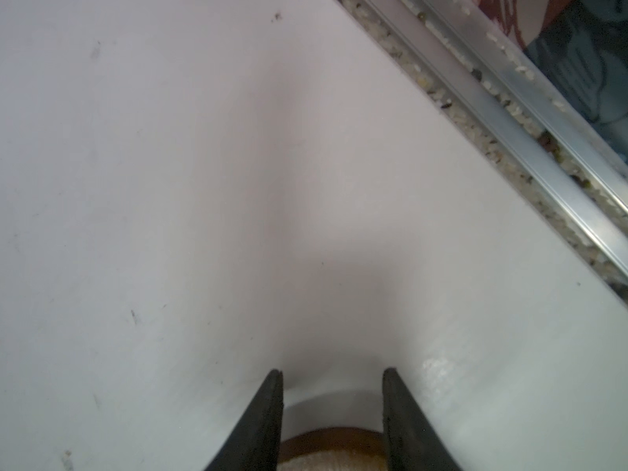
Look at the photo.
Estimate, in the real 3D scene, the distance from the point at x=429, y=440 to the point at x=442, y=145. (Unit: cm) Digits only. 8.5
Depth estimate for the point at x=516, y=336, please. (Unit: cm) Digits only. 9.0
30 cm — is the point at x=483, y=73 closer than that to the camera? Yes
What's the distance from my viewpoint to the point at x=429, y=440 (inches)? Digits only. 2.5
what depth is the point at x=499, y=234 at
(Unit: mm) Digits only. 90
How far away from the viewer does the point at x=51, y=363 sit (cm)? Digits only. 11.4
